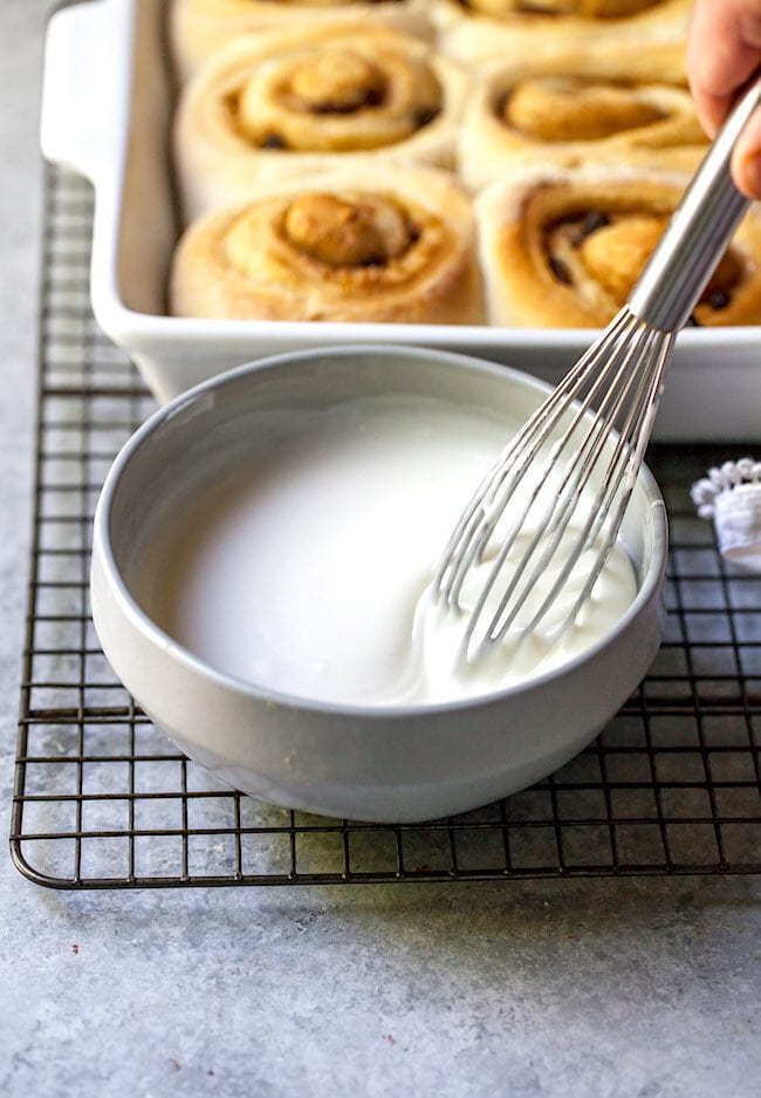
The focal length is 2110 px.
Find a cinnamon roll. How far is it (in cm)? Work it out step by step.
Pixel: (336, 252)
Edges: (172, 268), (474, 240)
Size in the image = sqrt((474 - 172)^2 + (268 - 240)^2) = 303 px
Physical size ≈ 9.4 cm
Depth = focal length * physical size / size in the image = 2110 * 9.4 / 303 = 65.5 cm
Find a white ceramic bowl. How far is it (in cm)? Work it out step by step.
Pixel: (349, 735)
Edges: (115, 463), (574, 754)
Size in the image = sqrt((574 - 115)^2 + (754 - 463)^2) = 543 px
Physical size ≈ 13.3 cm
Depth = focal length * physical size / size in the image = 2110 * 13.3 / 543 = 51.7 cm
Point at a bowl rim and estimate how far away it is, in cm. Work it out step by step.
Pixel: (320, 703)
Edges: (95, 516), (662, 577)
Size in the image = sqrt((662 - 95)^2 + (577 - 516)^2) = 570 px
Physical size ≈ 14.3 cm
Depth = focal length * physical size / size in the image = 2110 * 14.3 / 570 = 52.9 cm
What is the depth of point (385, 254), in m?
0.657
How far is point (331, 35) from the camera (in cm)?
74.3
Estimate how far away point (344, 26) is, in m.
0.744
